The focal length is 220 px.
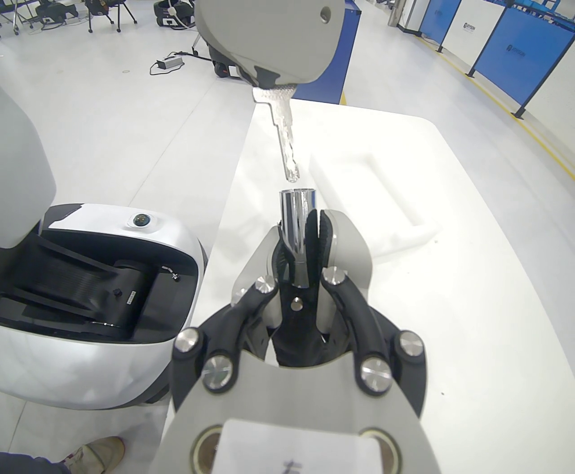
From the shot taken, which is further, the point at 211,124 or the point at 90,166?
the point at 211,124

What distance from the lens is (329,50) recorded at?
9.5 centimetres

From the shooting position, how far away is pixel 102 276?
0.632 metres

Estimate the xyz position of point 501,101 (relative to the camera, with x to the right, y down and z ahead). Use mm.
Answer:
(3139, -1892, 3060)

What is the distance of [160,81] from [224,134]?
3.685 ft

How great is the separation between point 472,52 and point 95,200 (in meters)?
5.561

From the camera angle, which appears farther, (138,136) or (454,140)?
(454,140)

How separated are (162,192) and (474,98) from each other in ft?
13.257

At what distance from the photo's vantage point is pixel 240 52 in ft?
0.248

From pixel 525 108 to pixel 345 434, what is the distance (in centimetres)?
443.6

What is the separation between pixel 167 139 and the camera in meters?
1.518

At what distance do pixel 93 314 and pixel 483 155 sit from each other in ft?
9.628

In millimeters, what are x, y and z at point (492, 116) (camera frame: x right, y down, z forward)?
(2543, -1399, 2628)

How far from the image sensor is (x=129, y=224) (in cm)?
66.4

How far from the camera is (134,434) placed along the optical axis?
0.623 meters

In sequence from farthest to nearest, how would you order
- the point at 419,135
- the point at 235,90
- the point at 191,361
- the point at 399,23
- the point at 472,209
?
the point at 399,23, the point at 235,90, the point at 419,135, the point at 472,209, the point at 191,361

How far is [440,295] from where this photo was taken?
35.1 centimetres

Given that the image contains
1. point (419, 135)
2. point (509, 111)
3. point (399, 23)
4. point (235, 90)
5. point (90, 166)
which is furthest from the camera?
point (399, 23)

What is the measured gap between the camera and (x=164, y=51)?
2.451m

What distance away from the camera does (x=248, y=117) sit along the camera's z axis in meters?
1.818

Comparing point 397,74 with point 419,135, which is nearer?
point 419,135

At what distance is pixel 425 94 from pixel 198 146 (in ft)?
9.429

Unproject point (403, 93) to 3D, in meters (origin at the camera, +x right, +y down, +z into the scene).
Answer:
(1.353, -1.646, 2.612)
